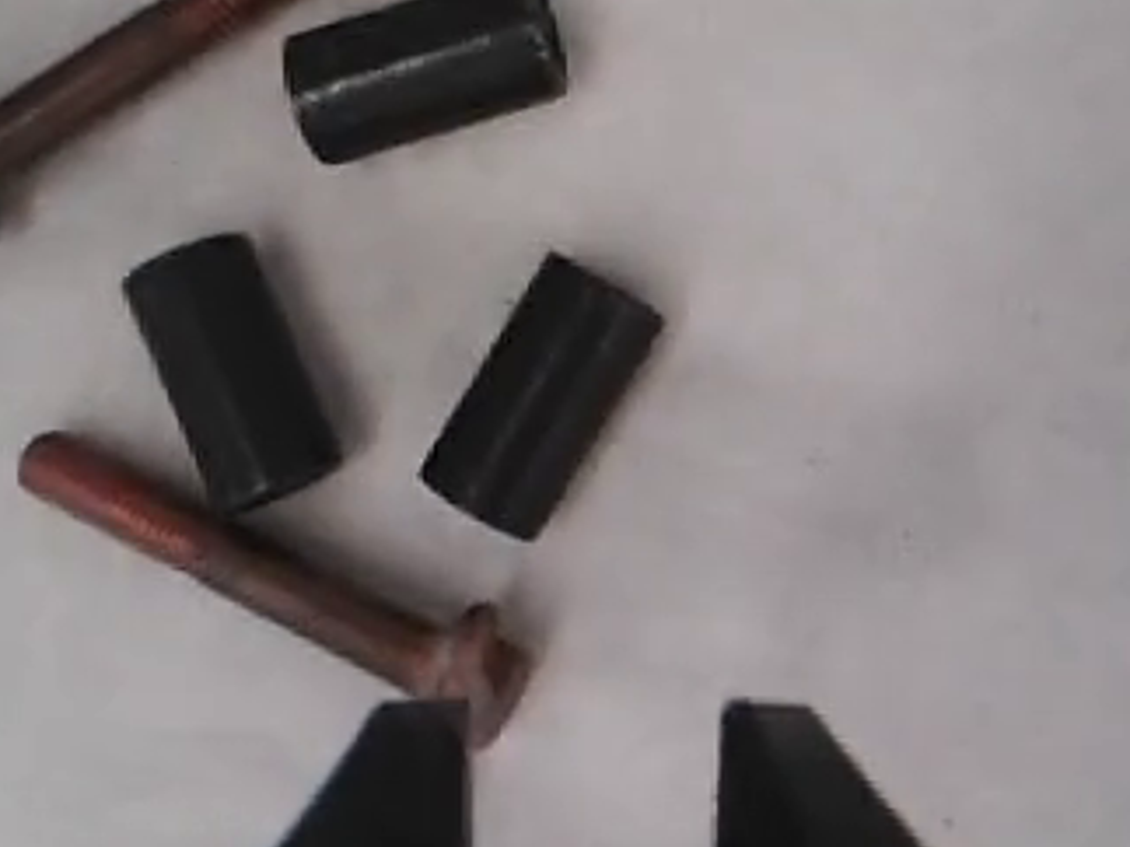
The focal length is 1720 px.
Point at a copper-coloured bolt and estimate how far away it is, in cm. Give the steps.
Position in the image: (442, 663)
Edge pixels: (56, 434), (518, 697)
Size in pixels = √((518 - 56)² + (697 - 434)²) = 532 px
Actual size ≈ 7.3 cm
Distance from the camera = focal length · actual size / size in pixels = 1720 · 7.3 / 532 = 23.6 cm
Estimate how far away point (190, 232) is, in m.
0.242
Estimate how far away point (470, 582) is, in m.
0.245
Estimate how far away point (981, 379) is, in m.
0.239
